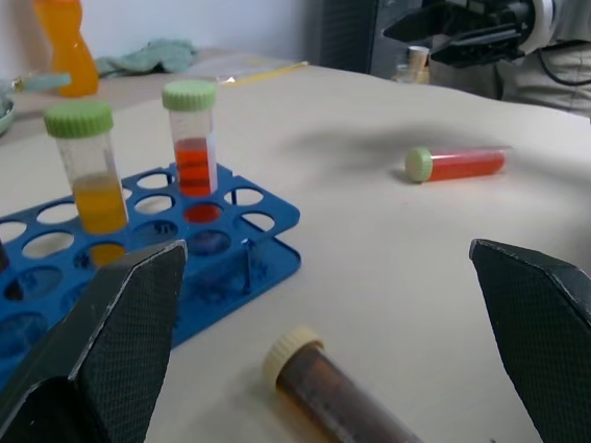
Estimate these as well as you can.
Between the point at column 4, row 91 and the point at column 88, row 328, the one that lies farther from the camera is the point at column 4, row 91.
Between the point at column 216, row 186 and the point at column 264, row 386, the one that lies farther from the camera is the point at column 216, row 186.
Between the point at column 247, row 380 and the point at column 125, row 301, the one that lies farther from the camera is the point at column 247, row 380.
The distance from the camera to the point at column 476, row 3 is 36.1 cm.
